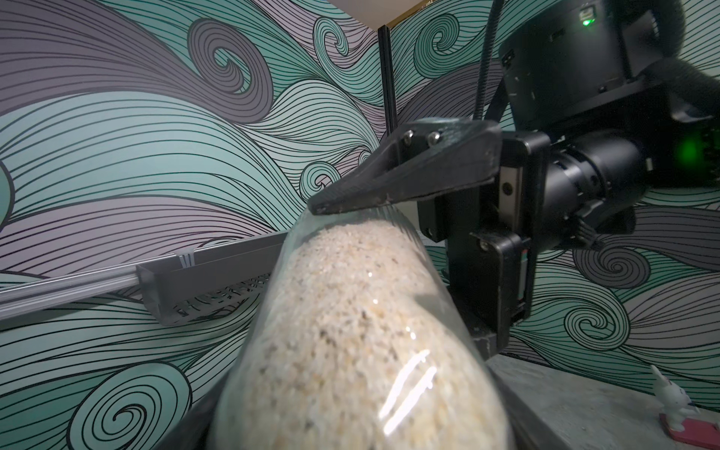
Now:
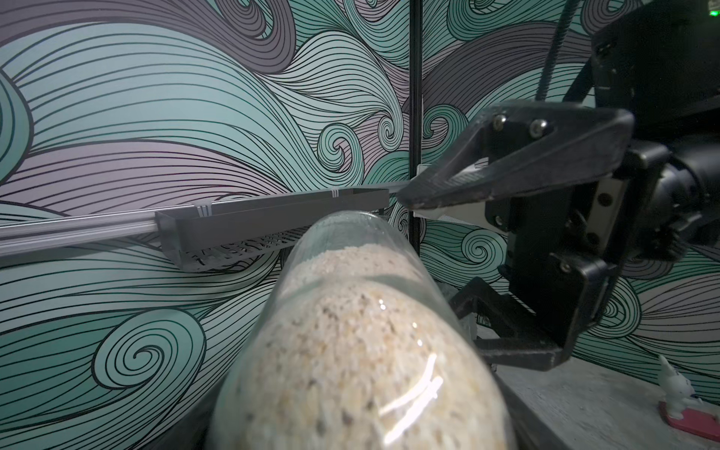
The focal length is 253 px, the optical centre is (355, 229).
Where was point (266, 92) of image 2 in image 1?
[246, 140]
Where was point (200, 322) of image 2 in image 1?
[185, 373]
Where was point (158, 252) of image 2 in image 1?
[139, 305]
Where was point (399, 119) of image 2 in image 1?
hidden
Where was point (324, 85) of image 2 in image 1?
[303, 128]
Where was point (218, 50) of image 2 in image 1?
[199, 106]
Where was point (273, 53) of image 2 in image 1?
[252, 104]
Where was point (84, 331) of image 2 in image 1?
[61, 396]
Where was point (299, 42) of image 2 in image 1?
[277, 92]
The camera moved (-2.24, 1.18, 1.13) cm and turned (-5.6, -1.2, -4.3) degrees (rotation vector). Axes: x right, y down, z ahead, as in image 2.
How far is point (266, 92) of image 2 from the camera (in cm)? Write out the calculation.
In image 1: (246, 140)
Lens distortion: small, but non-square pixels can throw off triangulation
Depth by eye ≈ 47.8 cm
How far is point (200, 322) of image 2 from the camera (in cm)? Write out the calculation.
In image 1: (185, 373)
Lens distortion: small, but non-square pixels can throw off triangulation
Depth by eye ≈ 44.4 cm
